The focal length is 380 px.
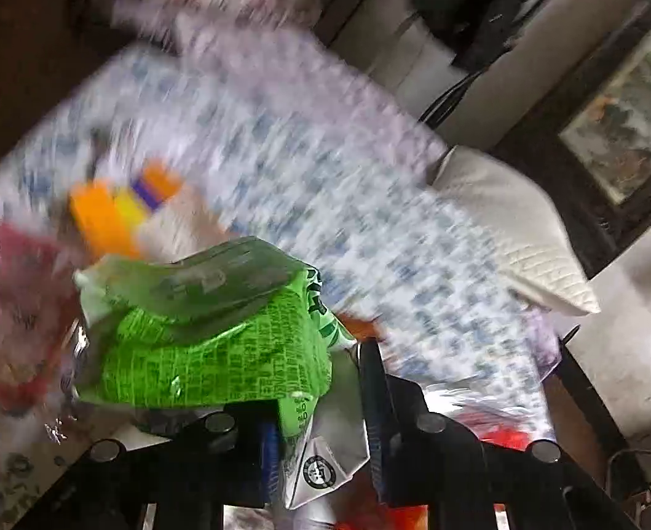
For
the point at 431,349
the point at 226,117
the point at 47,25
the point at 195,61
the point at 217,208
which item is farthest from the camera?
the point at 47,25

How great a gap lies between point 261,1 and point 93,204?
126.1cm

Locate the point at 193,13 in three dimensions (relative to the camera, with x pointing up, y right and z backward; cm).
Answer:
(73.6, -39.2, -88.8)

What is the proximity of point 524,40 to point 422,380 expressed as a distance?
143.5 cm

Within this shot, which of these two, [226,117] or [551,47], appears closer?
[226,117]

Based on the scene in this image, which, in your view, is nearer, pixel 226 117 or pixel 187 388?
pixel 187 388

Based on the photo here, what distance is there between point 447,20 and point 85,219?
1.220 m

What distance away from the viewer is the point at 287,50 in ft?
3.768

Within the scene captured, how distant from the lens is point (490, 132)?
1317mm

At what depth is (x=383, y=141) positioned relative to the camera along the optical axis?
3.494 feet

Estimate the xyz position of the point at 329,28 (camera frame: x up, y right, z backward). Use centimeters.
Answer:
(114.4, 1.9, -158.4)

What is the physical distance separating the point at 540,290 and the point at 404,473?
0.658 m

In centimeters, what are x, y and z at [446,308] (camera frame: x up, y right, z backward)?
(-3.9, 10.9, -32.9)

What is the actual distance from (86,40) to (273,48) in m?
0.789

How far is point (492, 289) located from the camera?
409 millimetres

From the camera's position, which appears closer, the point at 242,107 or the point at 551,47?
the point at 242,107

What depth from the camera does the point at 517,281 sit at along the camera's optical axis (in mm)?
623

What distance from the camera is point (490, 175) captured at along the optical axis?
0.968 m

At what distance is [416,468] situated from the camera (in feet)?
0.226

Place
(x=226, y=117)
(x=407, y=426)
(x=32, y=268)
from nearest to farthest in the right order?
(x=407, y=426) < (x=32, y=268) < (x=226, y=117)

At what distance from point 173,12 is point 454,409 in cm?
113.0

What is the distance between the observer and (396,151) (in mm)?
1077

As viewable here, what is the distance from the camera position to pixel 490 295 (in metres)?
0.395
